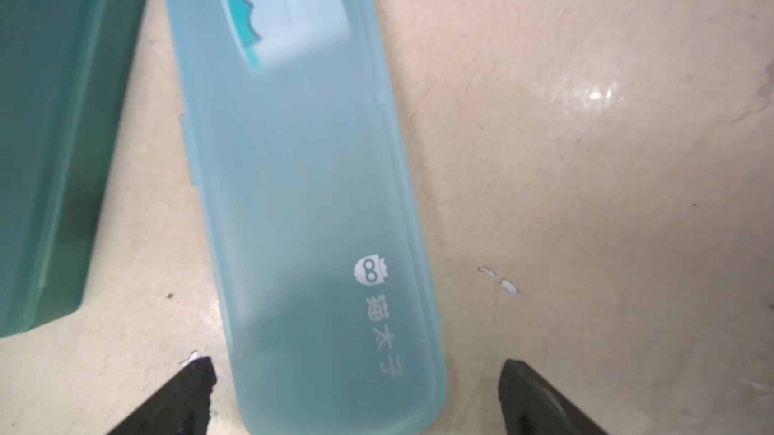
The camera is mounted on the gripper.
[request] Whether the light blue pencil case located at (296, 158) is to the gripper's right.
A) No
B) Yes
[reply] A
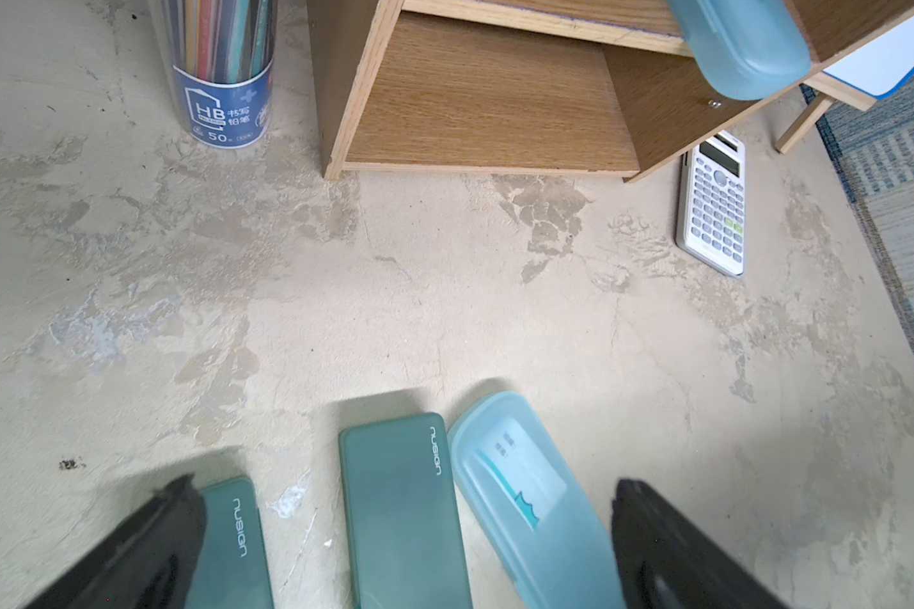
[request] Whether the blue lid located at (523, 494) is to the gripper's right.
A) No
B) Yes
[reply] B
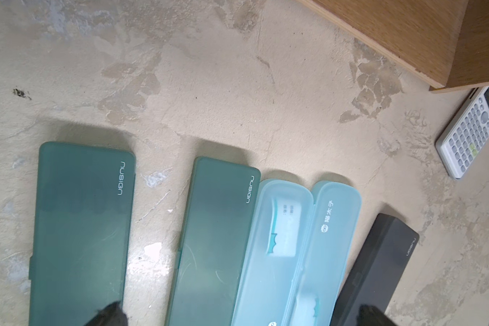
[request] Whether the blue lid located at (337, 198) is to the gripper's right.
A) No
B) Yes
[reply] B
